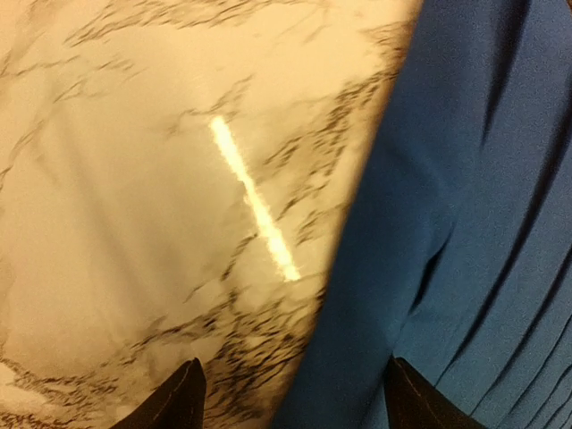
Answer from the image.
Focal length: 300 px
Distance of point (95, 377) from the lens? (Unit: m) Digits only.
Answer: 0.086
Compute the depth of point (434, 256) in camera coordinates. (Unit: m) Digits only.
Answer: 0.109
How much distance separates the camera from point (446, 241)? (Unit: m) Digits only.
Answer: 0.110
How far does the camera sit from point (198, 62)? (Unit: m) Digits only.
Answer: 0.090
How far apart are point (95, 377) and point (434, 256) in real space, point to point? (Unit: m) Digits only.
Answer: 0.139
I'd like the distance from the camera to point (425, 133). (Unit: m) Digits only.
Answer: 0.103
